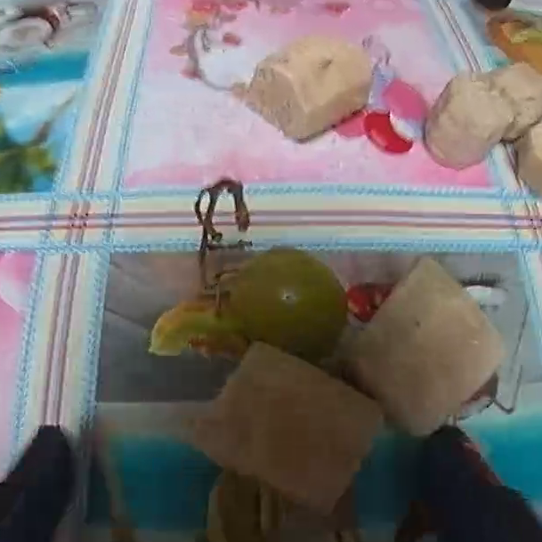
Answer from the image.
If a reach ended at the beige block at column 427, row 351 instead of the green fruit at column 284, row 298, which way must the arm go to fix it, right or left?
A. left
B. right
A
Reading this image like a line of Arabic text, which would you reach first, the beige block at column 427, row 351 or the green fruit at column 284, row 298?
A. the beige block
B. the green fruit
A
